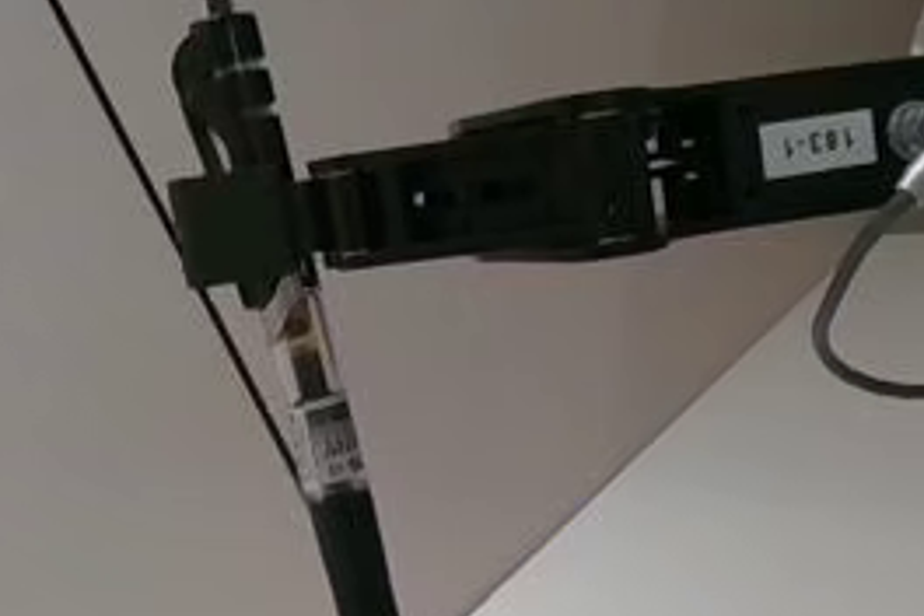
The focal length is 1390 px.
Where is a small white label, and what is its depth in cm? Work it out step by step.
Location: (824, 141)
Opposite edges: (760, 153), (874, 136)
Size in the image = √((874 - 760)² + (153 - 136)²) = 115 px
Real size ≈ 2.1 cm
Depth = focal length × real size / size in the image = 1390 × 2.1 / 115 = 25.4 cm
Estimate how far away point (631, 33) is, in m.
0.690
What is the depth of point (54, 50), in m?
0.476
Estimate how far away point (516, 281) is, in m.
0.641
